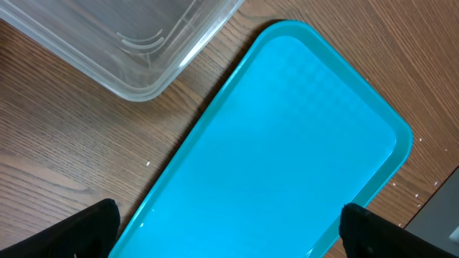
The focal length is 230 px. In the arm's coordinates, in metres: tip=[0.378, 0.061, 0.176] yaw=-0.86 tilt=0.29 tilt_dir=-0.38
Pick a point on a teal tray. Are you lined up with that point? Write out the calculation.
Teal tray: pixel (295, 147)
Spot straight below the gripper: (187, 108)
Error right in the image ≈ 0.141 m
Error up in the image ≈ -0.060 m
Image right, in the arm's axes = (cos(yaw), sin(yaw)) = (cos(-0.86), sin(-0.86)) = (0.652, -0.758)
Image up, in the arm's axes = (-sin(yaw), cos(yaw)) = (0.758, 0.652)
Move = error right · image right + error up · image up = 0.141 · (0.652, -0.758) + (-0.060) · (0.758, 0.652) = (0.046, -0.146) m
Target = tip + move = (0.378, 0.061) + (0.046, -0.146) = (0.424, -0.085) m
Length of the move = √(0.046² + (-0.146)²) = 0.153 m
Lined up (within 0.02 m)? 0.153 ≥ 0.02, so no
